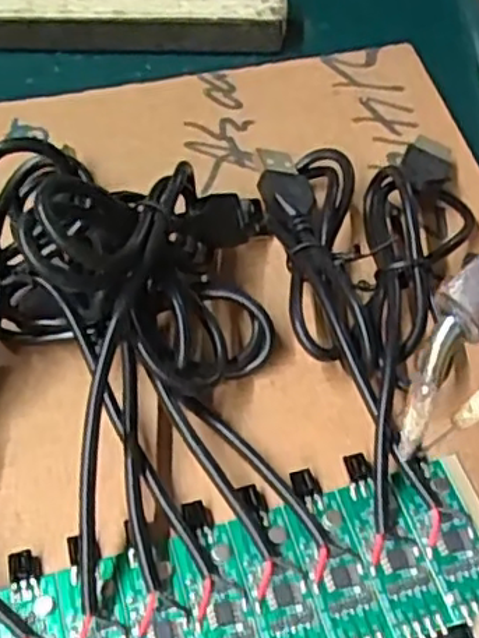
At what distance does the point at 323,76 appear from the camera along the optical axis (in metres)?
0.291

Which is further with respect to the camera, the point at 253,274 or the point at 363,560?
the point at 253,274

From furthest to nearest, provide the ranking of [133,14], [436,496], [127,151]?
[133,14]
[127,151]
[436,496]

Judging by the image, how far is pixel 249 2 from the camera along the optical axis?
0.354 meters

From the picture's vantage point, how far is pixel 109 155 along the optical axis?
271 millimetres

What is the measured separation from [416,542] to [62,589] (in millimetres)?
80

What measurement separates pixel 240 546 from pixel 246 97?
6.76 inches

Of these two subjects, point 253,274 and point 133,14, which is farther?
point 133,14

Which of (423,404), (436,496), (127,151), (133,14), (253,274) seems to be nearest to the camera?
(423,404)

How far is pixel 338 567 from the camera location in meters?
0.169

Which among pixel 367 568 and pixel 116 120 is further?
pixel 116 120

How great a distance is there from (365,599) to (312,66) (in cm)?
20.3

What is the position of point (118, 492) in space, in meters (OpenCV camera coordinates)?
(-0.029, 0.042, 0.184)

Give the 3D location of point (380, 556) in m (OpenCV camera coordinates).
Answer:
(0.032, 0.053, 0.170)

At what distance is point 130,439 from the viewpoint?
0.609 ft

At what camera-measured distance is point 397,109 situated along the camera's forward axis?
0.278 m

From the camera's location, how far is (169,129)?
10.91 inches

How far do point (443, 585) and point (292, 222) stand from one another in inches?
4.20

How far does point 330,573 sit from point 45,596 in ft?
0.208

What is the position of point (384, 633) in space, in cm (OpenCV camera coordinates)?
(3.1, 6.7, 16.0)

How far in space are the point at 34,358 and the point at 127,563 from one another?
0.066m

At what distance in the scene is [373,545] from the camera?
172 mm

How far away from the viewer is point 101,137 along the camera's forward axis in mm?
275
